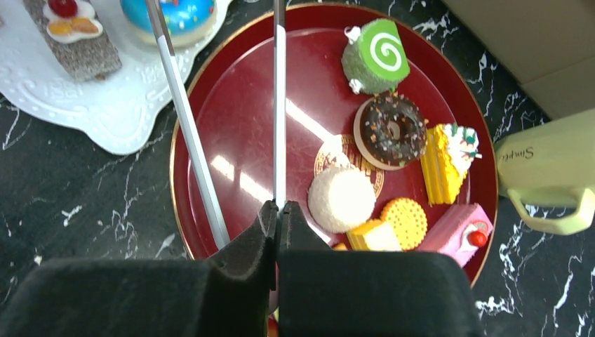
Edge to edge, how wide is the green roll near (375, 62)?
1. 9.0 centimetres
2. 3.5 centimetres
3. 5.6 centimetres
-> 3
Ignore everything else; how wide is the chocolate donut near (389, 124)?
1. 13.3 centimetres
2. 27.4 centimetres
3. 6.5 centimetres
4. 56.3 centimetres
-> 3
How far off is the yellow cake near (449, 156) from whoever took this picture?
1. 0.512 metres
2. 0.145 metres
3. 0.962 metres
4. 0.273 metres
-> 4
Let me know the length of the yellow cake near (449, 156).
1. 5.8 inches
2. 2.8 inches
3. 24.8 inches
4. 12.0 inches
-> 2
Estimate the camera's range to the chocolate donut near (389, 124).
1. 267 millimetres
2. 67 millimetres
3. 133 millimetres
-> 1
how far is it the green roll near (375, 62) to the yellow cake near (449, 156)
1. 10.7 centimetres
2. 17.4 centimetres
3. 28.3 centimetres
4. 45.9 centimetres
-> 1
